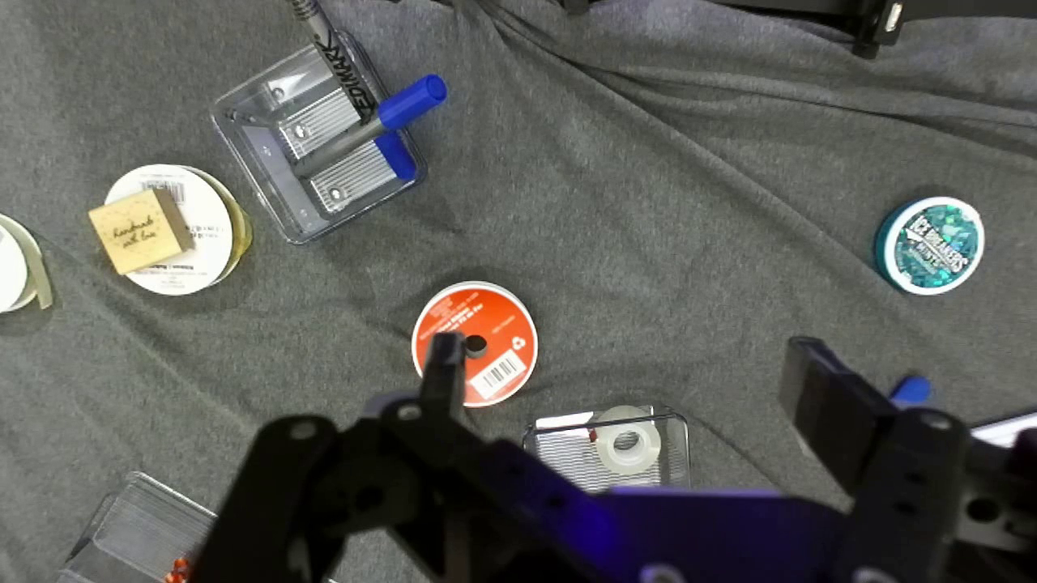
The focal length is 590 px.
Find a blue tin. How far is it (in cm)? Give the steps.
Position in the image: (932, 244)
Endpoints: (927, 198), (932, 295)
Apparent size = √((932 − 927)² + (295 − 198)²) = 97 px
Real size ≈ 7.9 cm
Depth = focal length × real size ÷ apparent size = 590 × 7.9 ÷ 97 = 48.1 cm
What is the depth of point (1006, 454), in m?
0.112
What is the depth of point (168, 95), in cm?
46.0
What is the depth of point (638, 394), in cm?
51.8
